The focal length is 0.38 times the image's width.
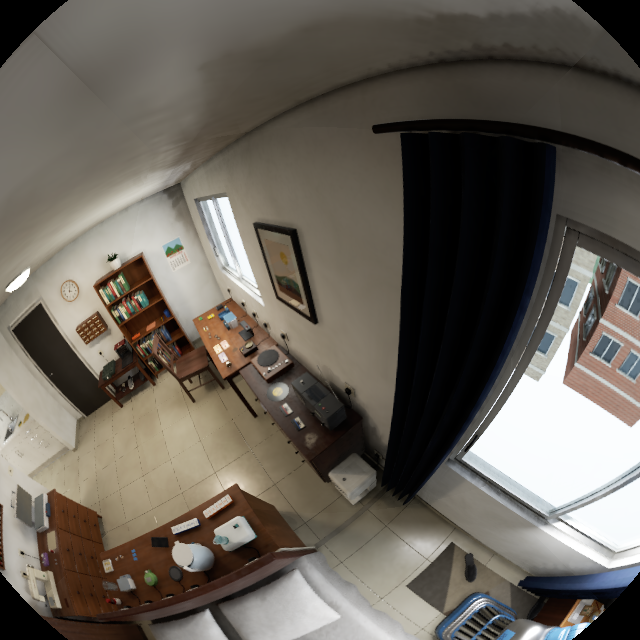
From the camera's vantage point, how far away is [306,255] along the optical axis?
1039mm

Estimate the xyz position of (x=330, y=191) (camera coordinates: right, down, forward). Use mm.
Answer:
(33, -409, 708)

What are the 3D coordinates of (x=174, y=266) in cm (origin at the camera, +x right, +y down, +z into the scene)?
(-207.5, -76.3, 302.3)

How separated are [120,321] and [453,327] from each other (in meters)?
3.661

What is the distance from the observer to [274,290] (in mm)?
1524

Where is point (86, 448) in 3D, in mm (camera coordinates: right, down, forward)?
(-3582, 1971, 2154)

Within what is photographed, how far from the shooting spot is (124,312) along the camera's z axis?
257.1 centimetres

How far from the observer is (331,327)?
1.208 m

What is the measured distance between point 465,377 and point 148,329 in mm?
3695

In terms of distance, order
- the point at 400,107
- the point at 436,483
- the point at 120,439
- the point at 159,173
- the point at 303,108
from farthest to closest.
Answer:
the point at 120,439
the point at 436,483
the point at 159,173
the point at 303,108
the point at 400,107

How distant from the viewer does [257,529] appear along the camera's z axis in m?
0.961

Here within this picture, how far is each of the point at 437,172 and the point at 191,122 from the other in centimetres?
60.3

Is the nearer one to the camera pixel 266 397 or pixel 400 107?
pixel 400 107

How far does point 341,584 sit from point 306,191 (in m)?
2.196

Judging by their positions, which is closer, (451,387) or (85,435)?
(451,387)

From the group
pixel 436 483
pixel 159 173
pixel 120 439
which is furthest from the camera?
pixel 120 439

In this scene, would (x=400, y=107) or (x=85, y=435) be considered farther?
(x=85, y=435)

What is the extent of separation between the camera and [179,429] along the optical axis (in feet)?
7.968

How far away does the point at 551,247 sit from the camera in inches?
12.55

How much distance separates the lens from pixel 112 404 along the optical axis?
9.326ft

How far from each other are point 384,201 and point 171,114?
0.557 m

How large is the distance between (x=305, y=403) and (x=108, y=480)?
9.883 feet

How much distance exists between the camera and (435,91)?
0.293 metres
